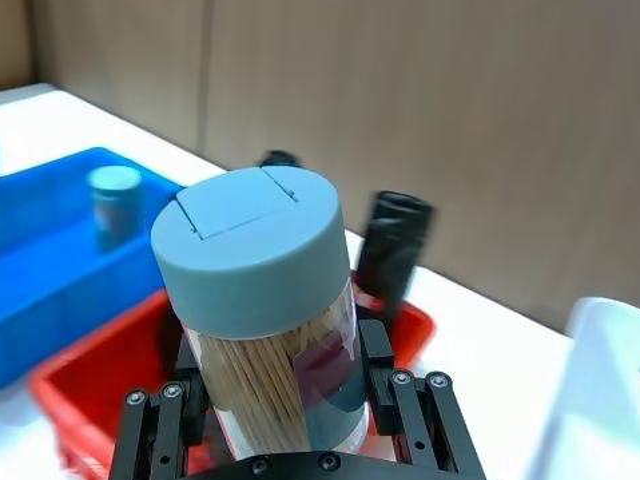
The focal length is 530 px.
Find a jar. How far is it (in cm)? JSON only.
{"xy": [249, 245], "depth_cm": 11.2}
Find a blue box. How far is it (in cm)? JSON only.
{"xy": [2, 273], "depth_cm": 49.3}
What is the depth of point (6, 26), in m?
0.852
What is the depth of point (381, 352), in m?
0.144
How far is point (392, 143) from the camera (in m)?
0.563
